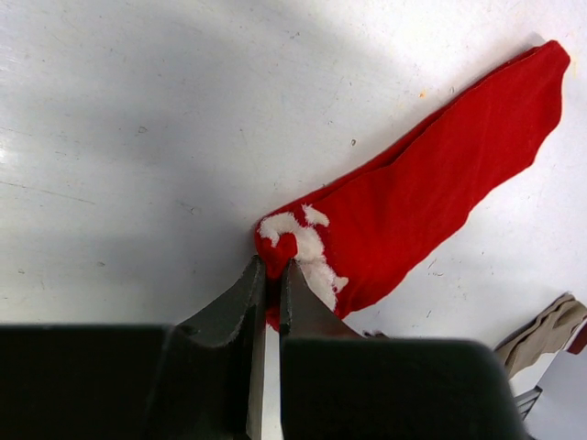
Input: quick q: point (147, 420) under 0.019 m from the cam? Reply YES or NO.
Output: NO.
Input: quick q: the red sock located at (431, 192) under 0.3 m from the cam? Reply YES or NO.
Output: YES.
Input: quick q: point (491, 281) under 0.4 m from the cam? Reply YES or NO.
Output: YES.
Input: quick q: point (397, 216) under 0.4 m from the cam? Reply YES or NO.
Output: YES.
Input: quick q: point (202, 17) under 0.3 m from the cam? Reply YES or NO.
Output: YES.
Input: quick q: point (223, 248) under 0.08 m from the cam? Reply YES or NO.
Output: NO.
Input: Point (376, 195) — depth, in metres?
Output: 0.169
